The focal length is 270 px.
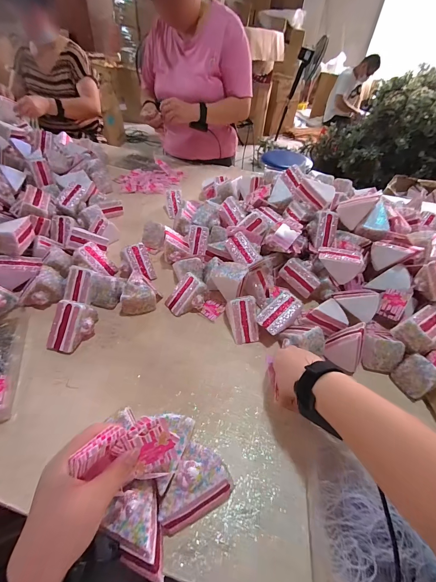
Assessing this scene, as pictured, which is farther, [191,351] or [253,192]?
[253,192]

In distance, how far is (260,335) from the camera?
1.750ft

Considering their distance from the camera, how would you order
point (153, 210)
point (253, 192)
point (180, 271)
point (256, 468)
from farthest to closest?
point (153, 210) > point (253, 192) > point (180, 271) > point (256, 468)

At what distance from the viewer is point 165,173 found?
3.477ft

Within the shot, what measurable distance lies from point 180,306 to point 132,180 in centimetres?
63.8

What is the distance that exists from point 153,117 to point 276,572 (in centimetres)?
122.0

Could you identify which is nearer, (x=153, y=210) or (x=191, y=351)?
(x=191, y=351)

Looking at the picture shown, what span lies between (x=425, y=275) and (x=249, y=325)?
371mm

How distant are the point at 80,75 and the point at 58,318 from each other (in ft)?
4.583

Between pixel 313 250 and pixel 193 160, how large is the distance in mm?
798

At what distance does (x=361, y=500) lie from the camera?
1.120ft

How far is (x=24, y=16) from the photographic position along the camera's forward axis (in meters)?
1.119

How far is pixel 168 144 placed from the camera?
3.903 feet

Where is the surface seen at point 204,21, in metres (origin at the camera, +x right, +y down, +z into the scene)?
(-0.048, -0.952, 0.949)

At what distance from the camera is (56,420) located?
1.345ft

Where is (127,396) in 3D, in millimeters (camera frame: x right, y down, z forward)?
(-149, 175, 443)

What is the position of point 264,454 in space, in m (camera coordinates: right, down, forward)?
(0.068, 0.239, 0.393)

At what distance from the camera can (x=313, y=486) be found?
1.189 ft

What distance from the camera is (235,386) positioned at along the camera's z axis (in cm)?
47.0

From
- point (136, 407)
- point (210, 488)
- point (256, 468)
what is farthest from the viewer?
point (136, 407)

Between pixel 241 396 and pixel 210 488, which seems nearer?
pixel 210 488

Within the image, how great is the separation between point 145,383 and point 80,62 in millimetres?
1557

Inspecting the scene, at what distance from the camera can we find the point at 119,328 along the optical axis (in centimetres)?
53.5
